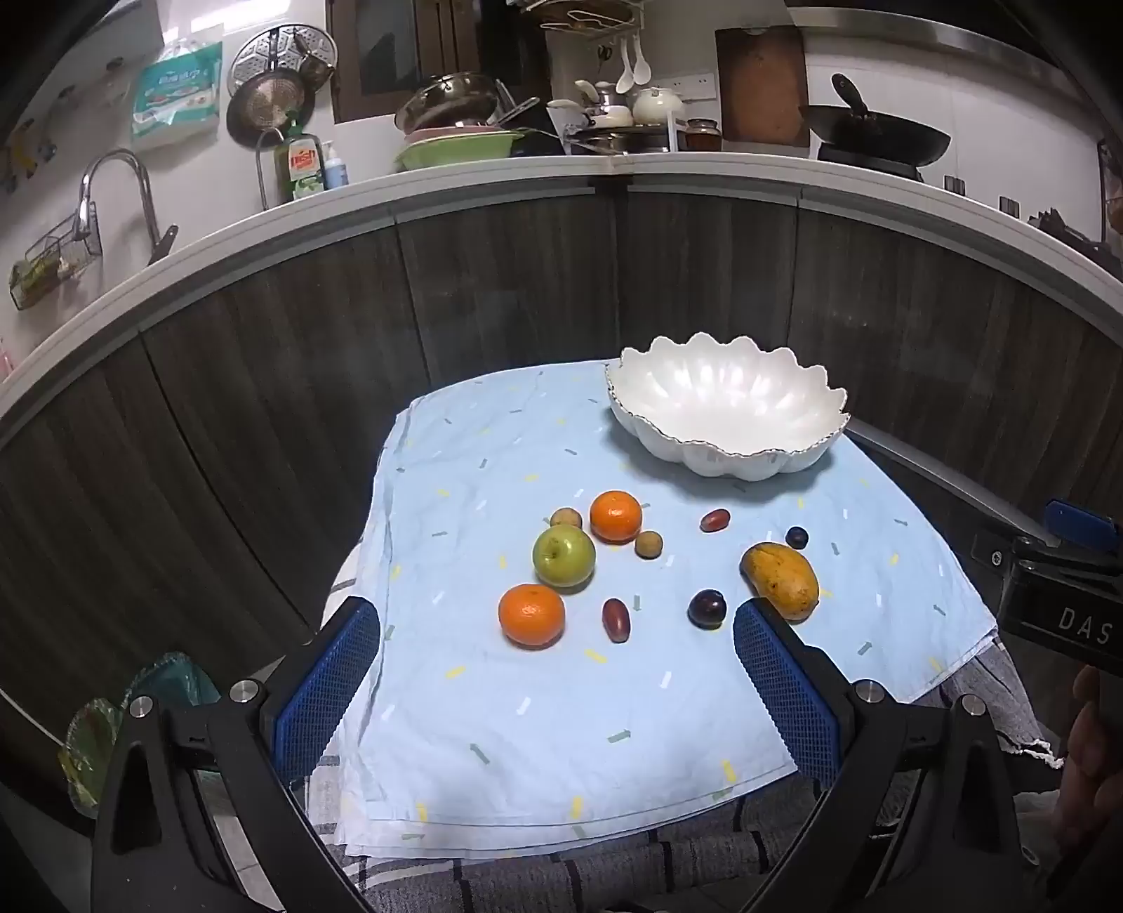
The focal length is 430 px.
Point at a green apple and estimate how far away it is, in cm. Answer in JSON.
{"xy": [563, 555], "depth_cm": 31.4}
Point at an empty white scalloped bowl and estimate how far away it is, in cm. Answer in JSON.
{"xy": [729, 409], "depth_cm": 52.0}
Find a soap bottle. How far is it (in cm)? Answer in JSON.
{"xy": [302, 165], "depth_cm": 64.6}
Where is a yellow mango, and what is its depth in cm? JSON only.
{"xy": [780, 580], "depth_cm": 27.7}
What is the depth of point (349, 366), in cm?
57.2
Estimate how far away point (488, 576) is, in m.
0.348
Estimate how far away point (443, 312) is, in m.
0.634
